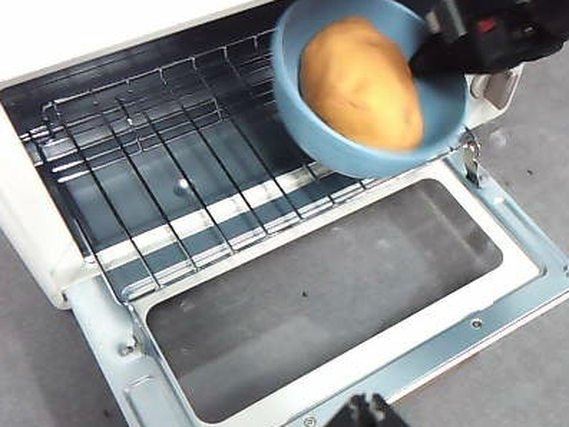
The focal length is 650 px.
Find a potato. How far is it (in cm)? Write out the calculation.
Location: (361, 80)
Edges: (314, 36), (420, 143)
Span in pixels = √((420 - 314)² + (143 - 36)²) = 151 px
Actual span ≈ 9.2 cm
Depth = focal length · actual span / span in pixels = 650 · 9.2 / 151 = 39.6 cm
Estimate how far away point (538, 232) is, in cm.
45.6
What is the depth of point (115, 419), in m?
0.407
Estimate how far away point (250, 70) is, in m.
0.525
